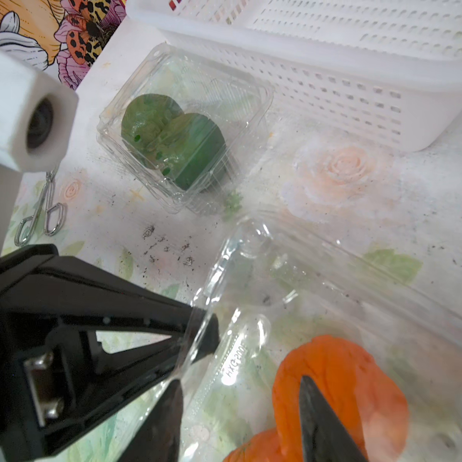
direction to move the white perforated basket at column 379, row 66 to reach the container at column 459, row 384, left or right: right
For the container at column 459, row 384 versus the white perforated basket at column 379, row 66 in the camera frame, the vertical direction is down.
